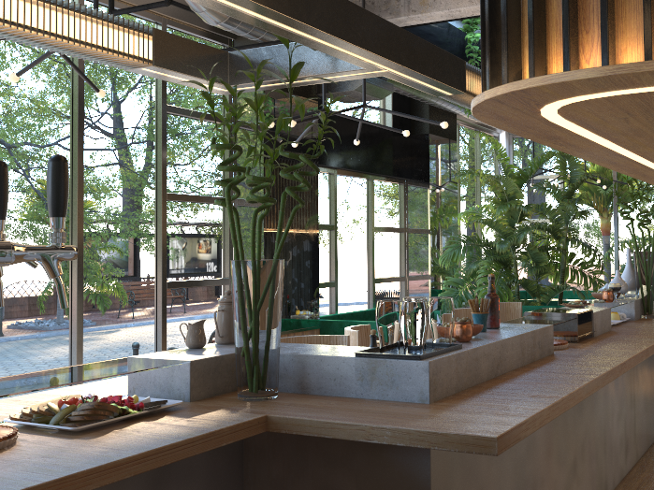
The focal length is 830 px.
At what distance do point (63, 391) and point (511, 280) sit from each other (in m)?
8.92

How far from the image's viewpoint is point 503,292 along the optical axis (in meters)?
11.1

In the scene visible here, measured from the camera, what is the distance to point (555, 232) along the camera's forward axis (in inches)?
445

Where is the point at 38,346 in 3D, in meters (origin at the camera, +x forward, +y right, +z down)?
(6.63, -2.21, 0.78)

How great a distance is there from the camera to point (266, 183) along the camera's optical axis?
306 centimetres

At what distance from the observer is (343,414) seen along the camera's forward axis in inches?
111

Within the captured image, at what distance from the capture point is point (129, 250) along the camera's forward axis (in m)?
7.44

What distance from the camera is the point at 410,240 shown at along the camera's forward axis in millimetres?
11939

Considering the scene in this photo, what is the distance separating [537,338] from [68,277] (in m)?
4.20

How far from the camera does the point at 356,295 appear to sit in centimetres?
1082

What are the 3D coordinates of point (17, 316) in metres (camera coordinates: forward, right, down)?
(6.47, -2.31, 0.53)

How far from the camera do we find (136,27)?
3147 mm

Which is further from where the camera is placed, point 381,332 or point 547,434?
point 547,434

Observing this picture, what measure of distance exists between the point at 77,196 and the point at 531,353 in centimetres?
427

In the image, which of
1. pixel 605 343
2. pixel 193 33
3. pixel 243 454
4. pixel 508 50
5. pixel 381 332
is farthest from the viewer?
pixel 193 33

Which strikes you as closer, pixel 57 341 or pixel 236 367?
pixel 236 367

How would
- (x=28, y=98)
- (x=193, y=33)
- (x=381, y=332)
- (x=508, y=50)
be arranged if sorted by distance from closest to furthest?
(x=508, y=50)
(x=381, y=332)
(x=28, y=98)
(x=193, y=33)

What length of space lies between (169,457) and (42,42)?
145 centimetres

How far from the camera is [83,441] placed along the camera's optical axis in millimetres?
2513

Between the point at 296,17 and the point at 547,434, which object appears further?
the point at 547,434

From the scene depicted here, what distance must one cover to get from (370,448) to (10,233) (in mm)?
4252

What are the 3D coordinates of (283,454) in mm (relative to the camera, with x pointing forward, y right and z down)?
(3296, -167, 818)

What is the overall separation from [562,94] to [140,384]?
1933mm
